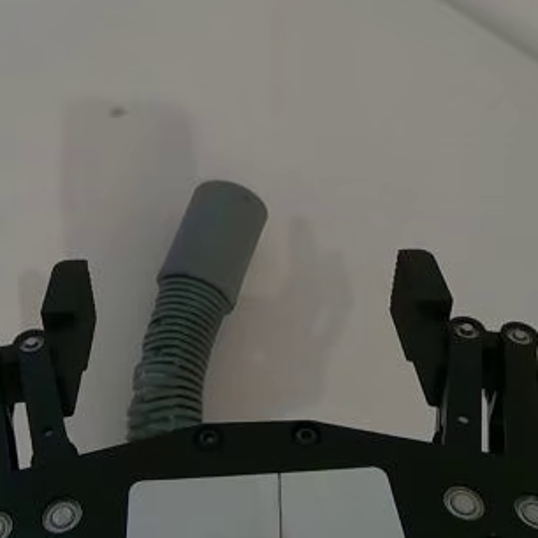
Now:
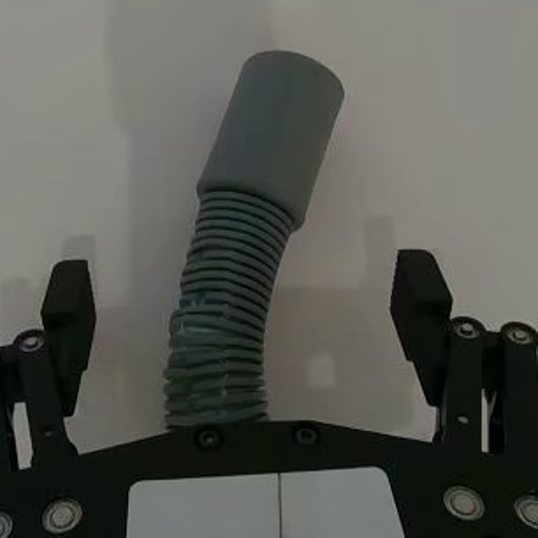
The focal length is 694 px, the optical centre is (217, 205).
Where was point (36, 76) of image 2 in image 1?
[33, 192]
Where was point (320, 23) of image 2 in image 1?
[249, 166]
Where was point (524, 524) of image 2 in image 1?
on the gripper
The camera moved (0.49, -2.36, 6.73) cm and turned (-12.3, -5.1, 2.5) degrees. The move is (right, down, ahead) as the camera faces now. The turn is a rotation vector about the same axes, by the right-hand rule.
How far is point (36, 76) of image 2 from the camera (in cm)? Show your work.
Match in image 1: (33, 192)
Lens distortion: small
Corrected for the turn = (33, 192) rotated by (12.3, 5.1, -2.5) degrees = (90, 49)
Shift in x = 90 - 36 = 54 px
Pixels from centre = 90 - 217 = -127 px
Depth = (focal length * move right - pixels from centre * move ahead) / shift = (694 * 0.49 - (-127) * 6.73) / 54 = (340.06 - (-854.71)) / 54 = 1194.77 / 54 = 22.1 cm
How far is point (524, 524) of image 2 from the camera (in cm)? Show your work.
Match in image 1: it moves with the camera, so can't triangulate
Depth: about 10.4 cm
